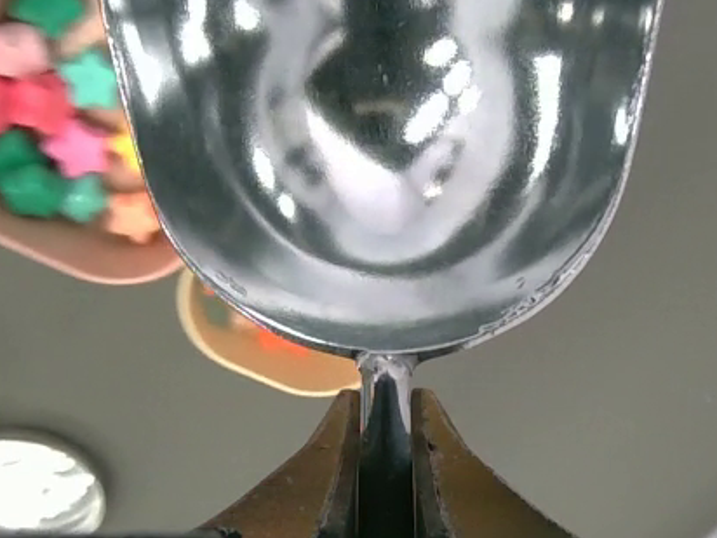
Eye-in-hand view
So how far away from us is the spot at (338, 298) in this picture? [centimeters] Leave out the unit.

11.2

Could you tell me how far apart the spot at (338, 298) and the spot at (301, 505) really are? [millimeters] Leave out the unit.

37

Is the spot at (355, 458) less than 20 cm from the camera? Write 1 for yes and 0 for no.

1

